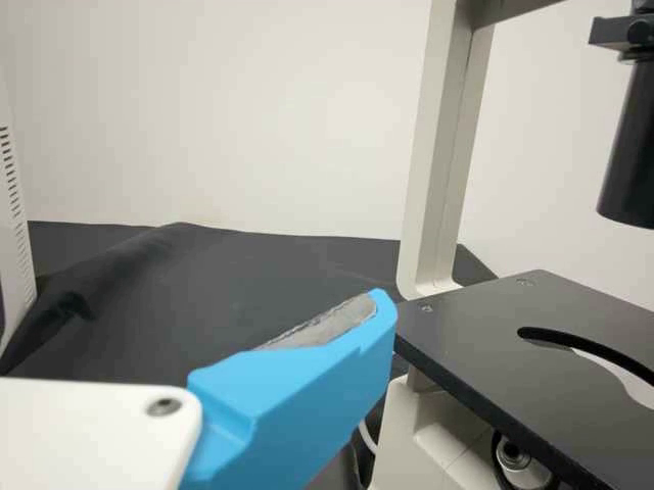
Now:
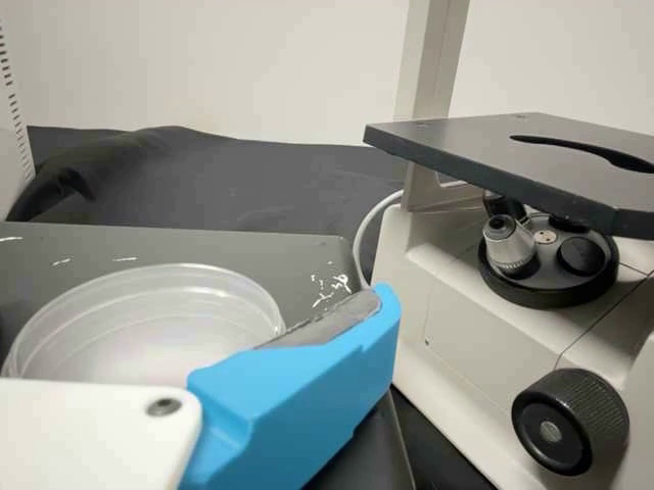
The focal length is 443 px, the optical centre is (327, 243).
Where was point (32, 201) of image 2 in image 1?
[32, 331]
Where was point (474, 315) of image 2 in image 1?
out of view
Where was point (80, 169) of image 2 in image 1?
[82, 288]
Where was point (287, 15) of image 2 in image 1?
[292, 120]
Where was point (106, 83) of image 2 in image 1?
[117, 180]
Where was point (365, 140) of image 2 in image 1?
hidden
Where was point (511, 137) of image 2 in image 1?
[519, 332]
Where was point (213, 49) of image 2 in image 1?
[221, 150]
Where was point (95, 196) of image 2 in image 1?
[96, 315]
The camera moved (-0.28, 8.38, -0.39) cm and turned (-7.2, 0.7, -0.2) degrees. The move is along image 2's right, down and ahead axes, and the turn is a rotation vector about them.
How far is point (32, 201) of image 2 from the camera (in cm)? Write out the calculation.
In image 1: (32, 331)
Lens distortion: small
Without the rotation = (32, 331) rotated by (7.2, -0.7, 0.2) degrees = (29, 274)
Disparity in y = 274 - 201 = 73 px
Pixels from centre = 274 - 243 = 31 px
Depth = (focal length * move down - pixels from centre * move ahead) / disparity = (443 * 8.38 - 31 * (-0.39)) / 73 = (3712.34 - (-12.09)) / 73 = 3724.43 / 73 = 51.0 cm
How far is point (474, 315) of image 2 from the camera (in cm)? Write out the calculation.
In image 1: out of view, so can't triangulate
Estimated depth: about 27.5 cm
